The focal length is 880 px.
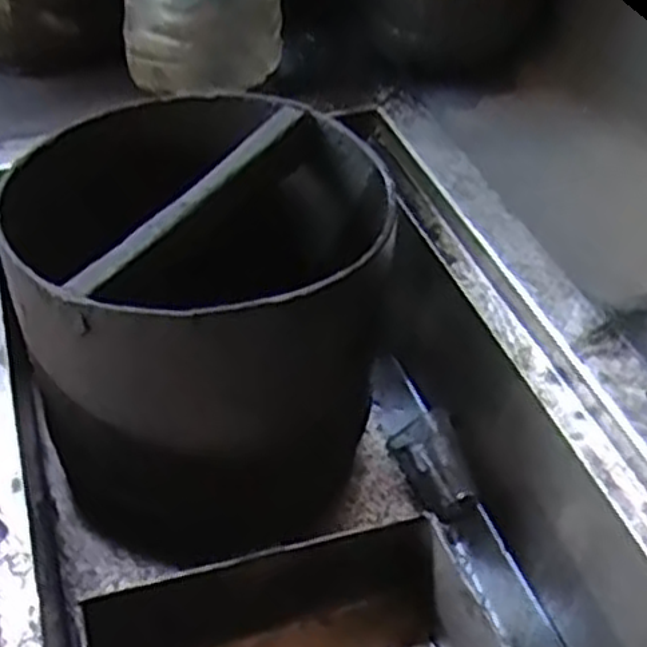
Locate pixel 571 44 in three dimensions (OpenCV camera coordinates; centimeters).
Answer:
(26.8, -30.2, 96.0)

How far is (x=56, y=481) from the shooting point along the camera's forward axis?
80.7 cm

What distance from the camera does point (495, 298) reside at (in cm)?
75.8

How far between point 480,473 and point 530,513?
3.09 inches

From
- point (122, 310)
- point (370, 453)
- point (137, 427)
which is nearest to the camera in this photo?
point (122, 310)

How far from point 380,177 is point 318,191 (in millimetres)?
85

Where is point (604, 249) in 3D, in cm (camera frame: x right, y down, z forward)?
(24.2, -6.4, 76.9)

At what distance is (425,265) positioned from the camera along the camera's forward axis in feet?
2.684

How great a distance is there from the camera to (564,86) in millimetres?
932

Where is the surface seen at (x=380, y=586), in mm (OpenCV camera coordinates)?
(46, 214, 723)

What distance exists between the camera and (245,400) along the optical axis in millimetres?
659

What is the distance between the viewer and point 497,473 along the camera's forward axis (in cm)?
77.4

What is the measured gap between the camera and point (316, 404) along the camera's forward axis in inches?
28.11

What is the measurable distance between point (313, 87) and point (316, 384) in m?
0.408

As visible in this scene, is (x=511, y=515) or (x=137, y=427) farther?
(x=511, y=515)

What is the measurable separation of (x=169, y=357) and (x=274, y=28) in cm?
44.2

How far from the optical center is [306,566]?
0.659 m

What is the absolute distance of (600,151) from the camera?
2.825 feet

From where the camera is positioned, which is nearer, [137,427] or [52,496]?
[137,427]

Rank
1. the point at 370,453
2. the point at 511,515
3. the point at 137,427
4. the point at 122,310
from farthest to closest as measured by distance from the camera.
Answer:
the point at 370,453
the point at 511,515
the point at 137,427
the point at 122,310

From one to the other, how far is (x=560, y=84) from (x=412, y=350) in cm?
32.7

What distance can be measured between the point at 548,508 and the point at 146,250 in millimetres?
369

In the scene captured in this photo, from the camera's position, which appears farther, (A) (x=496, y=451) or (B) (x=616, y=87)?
(B) (x=616, y=87)
